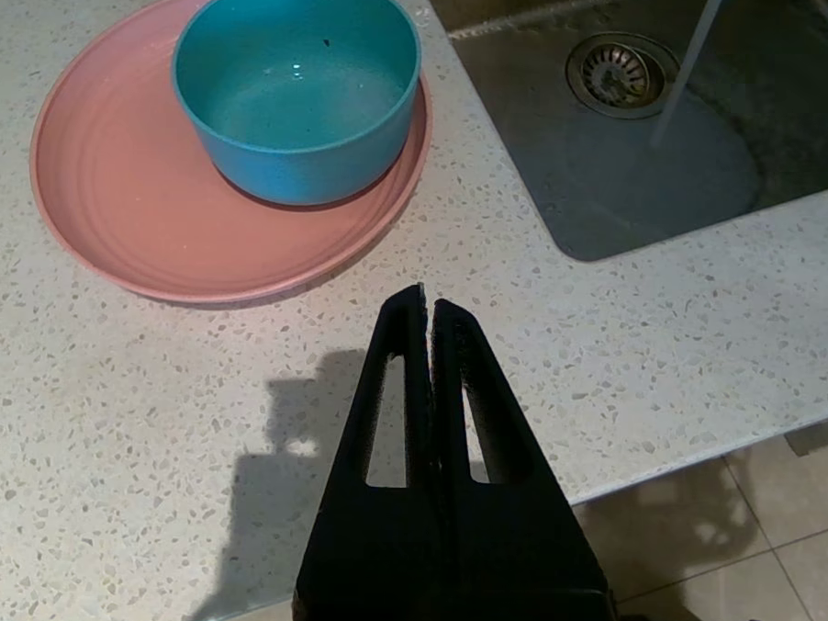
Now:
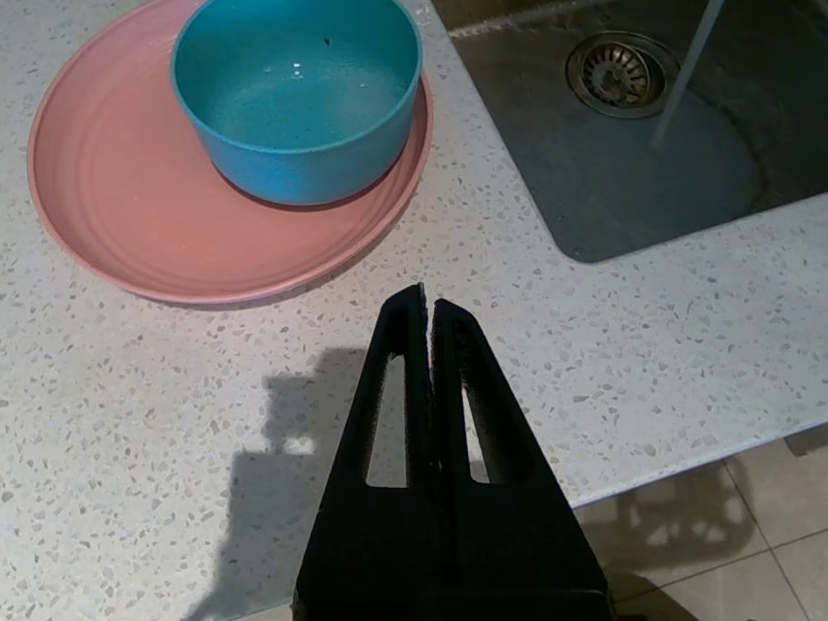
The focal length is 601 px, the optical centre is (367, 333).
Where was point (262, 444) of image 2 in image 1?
[263, 442]
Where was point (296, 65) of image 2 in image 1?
[295, 67]
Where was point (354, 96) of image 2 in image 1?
[354, 97]
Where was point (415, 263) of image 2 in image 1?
[414, 262]
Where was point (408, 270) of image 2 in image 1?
[408, 269]
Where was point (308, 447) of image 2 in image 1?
[309, 445]
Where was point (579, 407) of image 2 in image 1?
[578, 404]
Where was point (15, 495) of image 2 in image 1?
[18, 493]
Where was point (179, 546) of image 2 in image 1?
[181, 543]
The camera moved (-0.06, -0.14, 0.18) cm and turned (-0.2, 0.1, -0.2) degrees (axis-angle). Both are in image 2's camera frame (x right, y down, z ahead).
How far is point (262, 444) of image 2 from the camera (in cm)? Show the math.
Match in image 1: (263, 442)
Lens distortion: small
Corrected for the turn = (263, 442) rotated by (0.2, -0.1, 0.2) degrees = (262, 440)
Shift in y = 440 − 444 = -4 px, too small to triangulate
Depth ≈ 26.3 cm
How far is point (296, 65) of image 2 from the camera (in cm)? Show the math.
Match in image 1: (295, 67)
Lens distortion: small
Corrected for the turn = (295, 67) rotated by (0.2, -0.1, 0.2) degrees = (295, 64)
Shift in x = 295 − 296 = -1 px, too small to triangulate
Depth ≈ 33.0 cm
